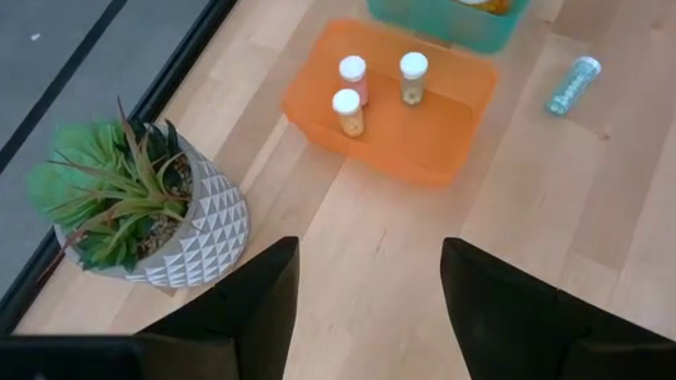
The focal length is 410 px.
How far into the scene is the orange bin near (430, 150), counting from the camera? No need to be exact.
441 millimeters

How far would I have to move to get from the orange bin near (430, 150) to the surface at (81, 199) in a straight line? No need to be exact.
325 millimeters

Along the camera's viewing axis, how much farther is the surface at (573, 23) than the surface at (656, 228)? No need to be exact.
84 millimeters

